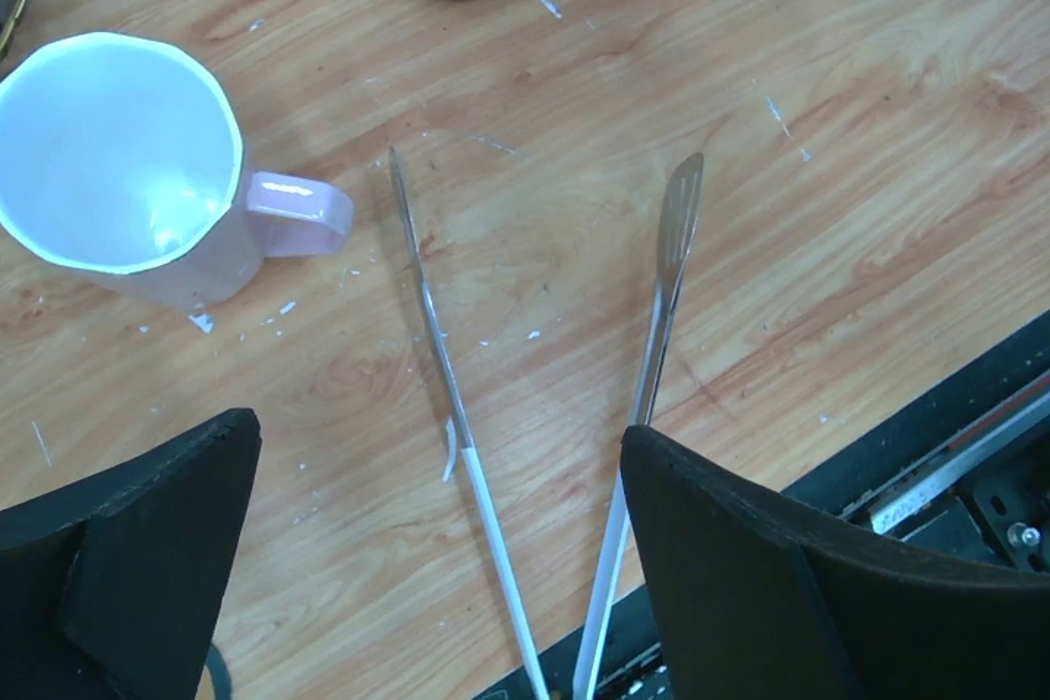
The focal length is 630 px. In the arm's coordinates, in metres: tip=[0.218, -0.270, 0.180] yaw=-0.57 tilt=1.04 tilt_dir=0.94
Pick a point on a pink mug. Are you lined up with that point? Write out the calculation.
Pink mug: at (126, 191)
Going straight down, the gripper lands at: (409, 447)
Error right in the image ~ -0.133 m
Error up in the image ~ 0.112 m
Image right, in the arm's axes = (cos(yaw), sin(yaw)) = (cos(-0.57), sin(-0.57)) = (0.842, -0.540)
Image up, in the arm's axes = (-sin(yaw), cos(yaw)) = (0.540, 0.842)
Move = error right * image right + error up * image up = -0.133 * (0.842, -0.540) + 0.112 * (0.540, 0.842) = (-0.052, 0.166) m
New position = tip + move = (0.218, -0.270) + (-0.052, 0.166) = (0.166, -0.104) m
Length of the move = sqrt((-0.052)**2 + 0.166**2) = 0.174 m
Lined up (within 0.02 m)? 0.174 >= 0.02, so no
